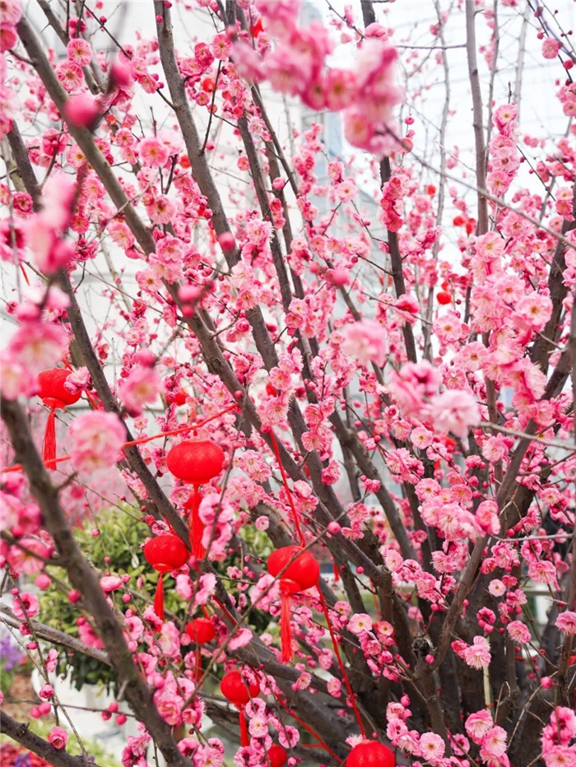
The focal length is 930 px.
Looking at the red tassel near (285, 627), how wide is it? No need to be exact. Use a full sentence.
In reality, the red tassel near (285, 627) is 1 centimeter wide.

Would the red lantern ornament near (291, 585) go between two walls 2.2 centimeters apart?
No

The red tassel near (285, 627) length? No need to be exact. Use a full sentence.
The longest visible dimension of the red tassel near (285, 627) is 8 centimeters.

Determine whether the hanging decoration near (196, 475) is narrower than 3.2 centimeters.
No

So how far away from us is the red tassel near (285, 627) in this picture? No need to be exact. Use a full sentence.
The estimated depth of the red tassel near (285, 627) from the camera is 91 centimeters.

Please tell me how long the red lantern ornament near (291, 585) is. No need to be exact. Use a full sentence.
The estimated length of the red lantern ornament near (291, 585) is 11 centimeters.

Give me a length estimate for the hanging decoration near (196, 475). No need to be exact. Use a full sentence.
Lengthwise, the hanging decoration near (196, 475) comes in at around 11 centimeters.

